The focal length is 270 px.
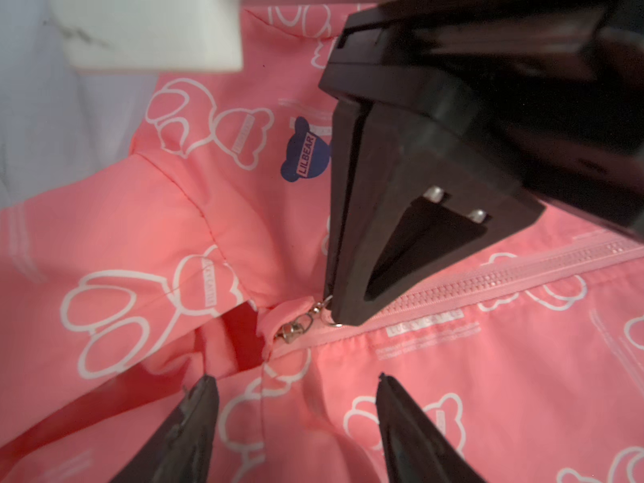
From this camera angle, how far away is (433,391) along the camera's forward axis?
13.2 cm

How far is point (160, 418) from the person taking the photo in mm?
106

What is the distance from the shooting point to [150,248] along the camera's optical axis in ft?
0.40

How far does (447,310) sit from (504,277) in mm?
36

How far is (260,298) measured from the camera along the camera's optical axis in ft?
0.44

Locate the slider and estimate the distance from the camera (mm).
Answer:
[289, 331], 126 mm

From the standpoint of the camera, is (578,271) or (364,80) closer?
(364,80)

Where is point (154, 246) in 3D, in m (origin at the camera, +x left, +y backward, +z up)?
(0.079, -0.122, -0.002)

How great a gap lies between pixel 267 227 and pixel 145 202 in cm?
6.0

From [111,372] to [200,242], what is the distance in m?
0.06

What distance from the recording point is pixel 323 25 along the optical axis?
0.583 ft

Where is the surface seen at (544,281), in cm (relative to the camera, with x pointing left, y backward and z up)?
(-11.7, -15.1, -2.0)

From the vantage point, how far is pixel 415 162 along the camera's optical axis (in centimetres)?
7.1

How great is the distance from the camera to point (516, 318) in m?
0.15

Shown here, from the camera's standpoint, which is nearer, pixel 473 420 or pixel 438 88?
pixel 438 88

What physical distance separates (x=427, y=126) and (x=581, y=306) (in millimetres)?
152

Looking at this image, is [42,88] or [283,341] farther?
[42,88]

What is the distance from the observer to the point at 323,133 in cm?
16.1

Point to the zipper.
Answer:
(507,272)
